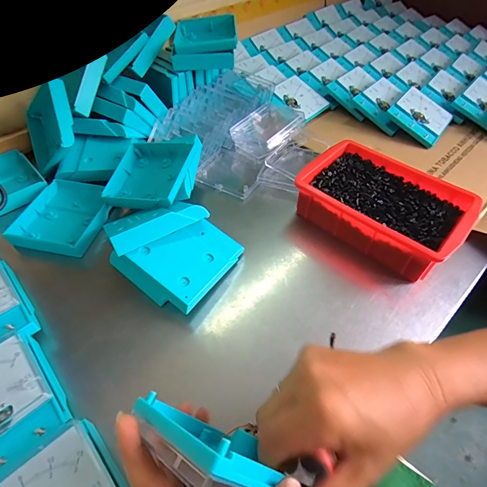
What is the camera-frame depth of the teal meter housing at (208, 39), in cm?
55.6
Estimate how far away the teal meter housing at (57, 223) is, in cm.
45.2
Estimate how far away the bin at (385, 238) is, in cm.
43.5
